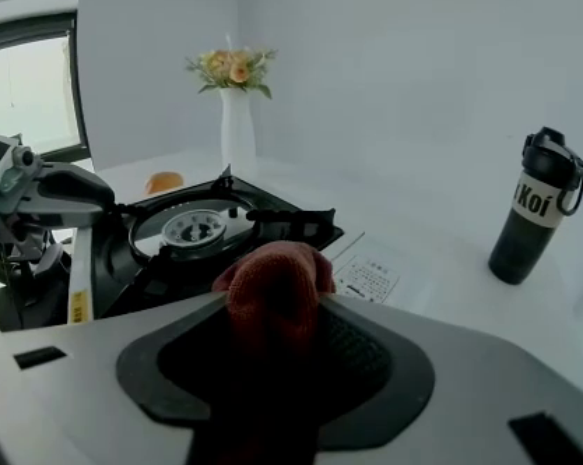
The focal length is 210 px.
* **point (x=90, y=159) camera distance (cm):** 93
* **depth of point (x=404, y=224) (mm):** 394
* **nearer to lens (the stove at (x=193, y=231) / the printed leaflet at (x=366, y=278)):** printed leaflet
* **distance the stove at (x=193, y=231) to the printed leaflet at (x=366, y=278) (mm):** 176
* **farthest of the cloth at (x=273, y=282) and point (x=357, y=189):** point (x=357, y=189)
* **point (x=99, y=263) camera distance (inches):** 6
